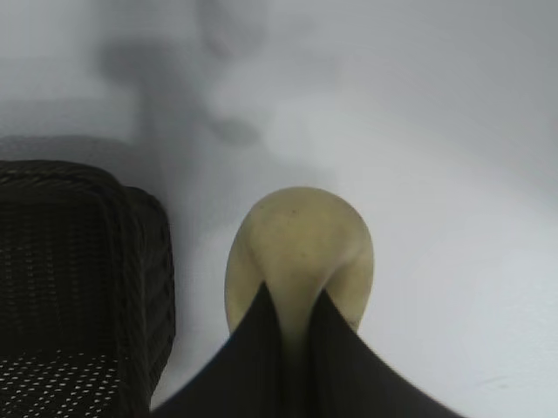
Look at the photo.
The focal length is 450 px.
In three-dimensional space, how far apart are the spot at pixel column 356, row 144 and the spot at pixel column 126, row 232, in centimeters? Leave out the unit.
16.2
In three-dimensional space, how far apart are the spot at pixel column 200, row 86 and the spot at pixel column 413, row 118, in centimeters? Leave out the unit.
15.2
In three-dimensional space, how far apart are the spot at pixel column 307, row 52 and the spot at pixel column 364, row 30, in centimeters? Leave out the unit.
4.2
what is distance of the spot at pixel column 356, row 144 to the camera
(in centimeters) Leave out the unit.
31.1
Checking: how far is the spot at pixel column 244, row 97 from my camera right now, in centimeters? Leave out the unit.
32.0
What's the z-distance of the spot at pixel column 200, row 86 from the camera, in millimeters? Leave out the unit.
324
